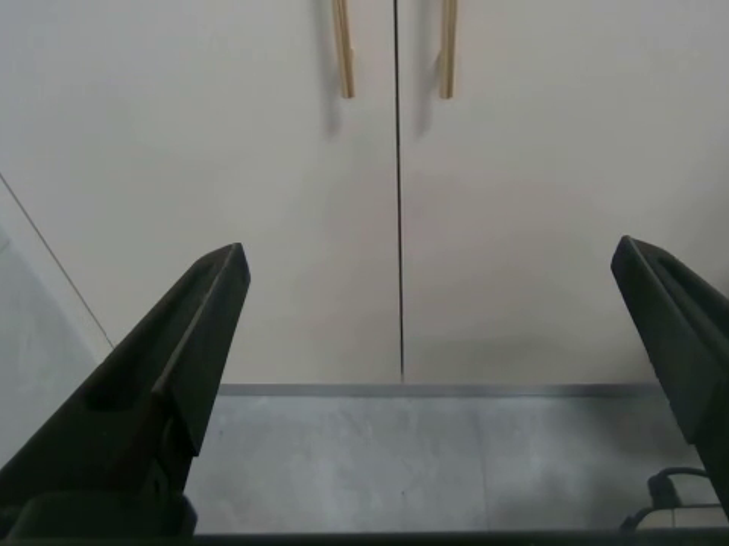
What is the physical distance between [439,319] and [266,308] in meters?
0.20

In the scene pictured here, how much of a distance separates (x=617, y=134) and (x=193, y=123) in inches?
14.35

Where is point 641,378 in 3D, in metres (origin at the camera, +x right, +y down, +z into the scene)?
(0.384, 0.146, 0.656)

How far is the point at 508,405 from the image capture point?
0.77m

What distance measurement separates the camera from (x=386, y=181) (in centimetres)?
45.7

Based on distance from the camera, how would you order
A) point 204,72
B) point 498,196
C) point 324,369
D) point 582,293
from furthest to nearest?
point 324,369 > point 582,293 > point 498,196 > point 204,72

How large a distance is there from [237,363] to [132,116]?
0.35 meters

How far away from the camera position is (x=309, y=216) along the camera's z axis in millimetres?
489

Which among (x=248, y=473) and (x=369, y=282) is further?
(x=248, y=473)

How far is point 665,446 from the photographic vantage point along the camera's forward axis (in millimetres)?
704

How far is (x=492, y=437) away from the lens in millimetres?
732

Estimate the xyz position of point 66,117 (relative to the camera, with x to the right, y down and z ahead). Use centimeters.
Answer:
(-25.4, -13.3, 43.2)

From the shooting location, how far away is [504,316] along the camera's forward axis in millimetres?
578

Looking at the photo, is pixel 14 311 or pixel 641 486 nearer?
pixel 14 311

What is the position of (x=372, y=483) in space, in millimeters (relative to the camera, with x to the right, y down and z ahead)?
(11, 298, 695)

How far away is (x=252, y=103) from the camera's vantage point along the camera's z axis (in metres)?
0.41

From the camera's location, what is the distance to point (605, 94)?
39.0 cm

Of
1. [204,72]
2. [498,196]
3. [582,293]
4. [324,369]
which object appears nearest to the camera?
[204,72]

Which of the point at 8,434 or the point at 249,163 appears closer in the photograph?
the point at 249,163

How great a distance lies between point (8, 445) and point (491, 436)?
2.012 ft

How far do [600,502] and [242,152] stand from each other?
2.108 ft

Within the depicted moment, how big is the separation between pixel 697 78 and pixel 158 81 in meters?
0.43

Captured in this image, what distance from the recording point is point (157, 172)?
0.46 m
